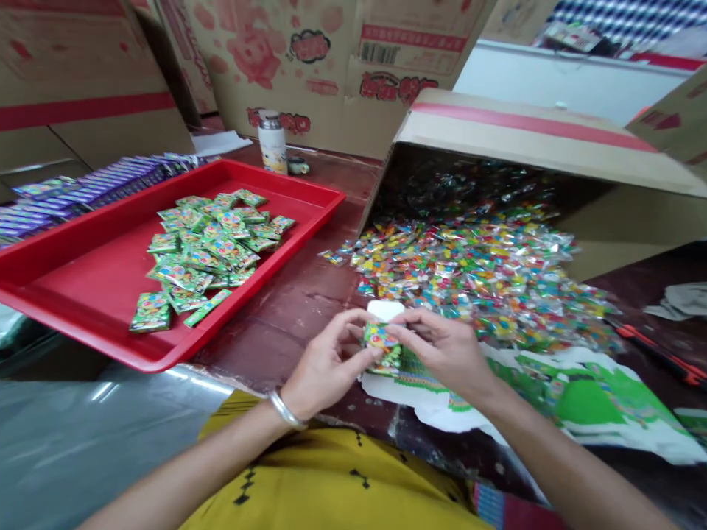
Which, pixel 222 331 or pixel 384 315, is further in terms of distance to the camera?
pixel 222 331

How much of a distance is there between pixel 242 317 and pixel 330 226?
0.35 metres

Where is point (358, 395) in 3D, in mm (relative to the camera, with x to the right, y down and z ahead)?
(6, 249, 338)

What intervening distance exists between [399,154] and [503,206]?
0.32m

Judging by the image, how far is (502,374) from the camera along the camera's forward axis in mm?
362

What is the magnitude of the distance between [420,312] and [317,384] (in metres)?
0.14

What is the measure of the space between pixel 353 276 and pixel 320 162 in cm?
64.6

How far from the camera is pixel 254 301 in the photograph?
0.41m

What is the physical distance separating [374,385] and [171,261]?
1.323 ft

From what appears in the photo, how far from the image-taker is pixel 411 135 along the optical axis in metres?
0.29

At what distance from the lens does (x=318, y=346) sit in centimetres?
24.9

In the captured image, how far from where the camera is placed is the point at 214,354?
34.1cm

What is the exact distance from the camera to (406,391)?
0.34m

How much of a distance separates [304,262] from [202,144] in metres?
0.75

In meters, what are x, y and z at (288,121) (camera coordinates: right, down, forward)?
(-0.232, -0.672, 0.791)

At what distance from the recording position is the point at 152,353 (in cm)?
31.7

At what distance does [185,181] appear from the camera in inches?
21.43

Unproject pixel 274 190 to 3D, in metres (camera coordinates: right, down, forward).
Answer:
(-0.207, -0.260, 0.587)

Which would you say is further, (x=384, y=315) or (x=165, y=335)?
(x=165, y=335)

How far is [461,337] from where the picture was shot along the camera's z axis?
24.4cm
